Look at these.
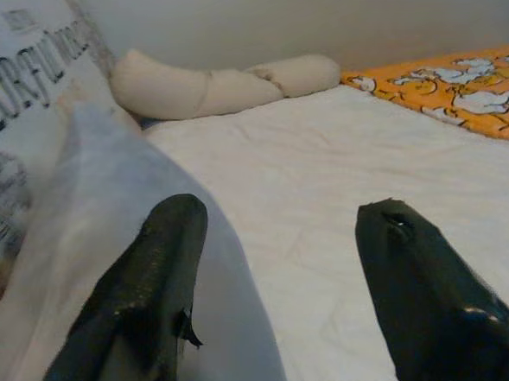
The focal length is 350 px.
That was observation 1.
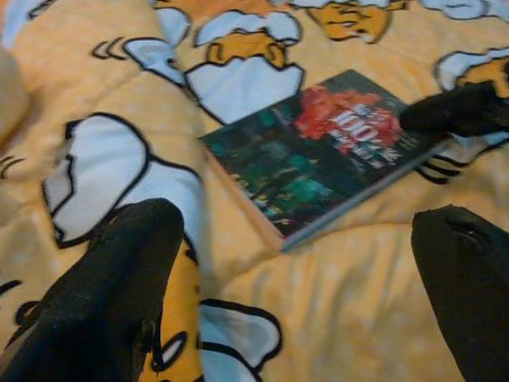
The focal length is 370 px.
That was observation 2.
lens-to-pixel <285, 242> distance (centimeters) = 29.5
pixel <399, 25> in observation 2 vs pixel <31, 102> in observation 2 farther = pixel <399, 25> in observation 2
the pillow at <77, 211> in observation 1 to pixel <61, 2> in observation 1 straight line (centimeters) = 73.4
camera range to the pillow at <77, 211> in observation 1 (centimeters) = 24.0
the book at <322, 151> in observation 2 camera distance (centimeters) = 34.4
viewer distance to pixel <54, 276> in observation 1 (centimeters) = 19.8
